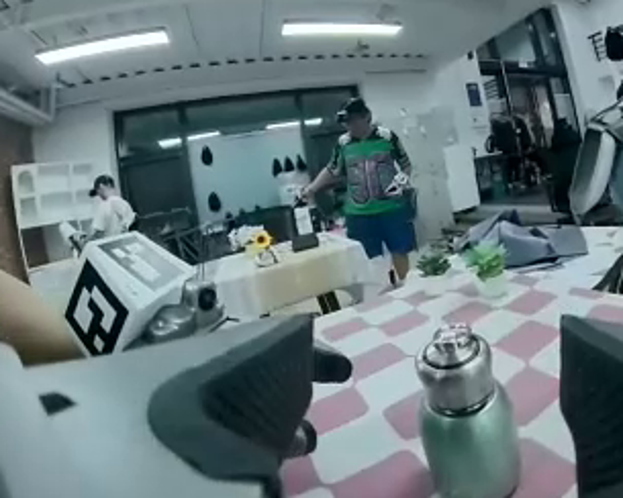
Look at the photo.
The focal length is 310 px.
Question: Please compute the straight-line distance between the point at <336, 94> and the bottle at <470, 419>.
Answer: It's about 484.3 centimeters.

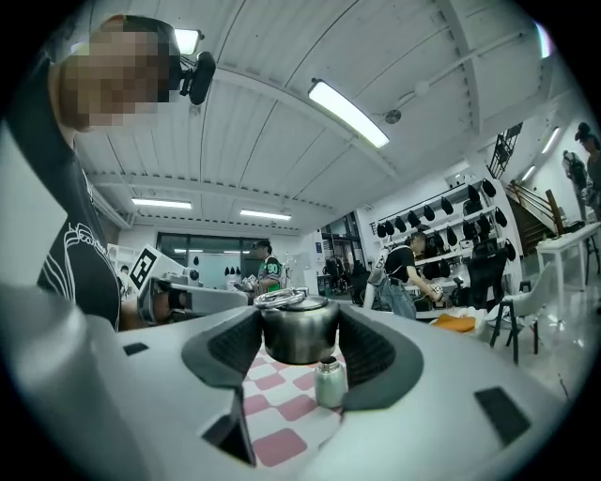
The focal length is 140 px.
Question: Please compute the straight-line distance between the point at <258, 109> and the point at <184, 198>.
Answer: It's about 242.6 centimeters.

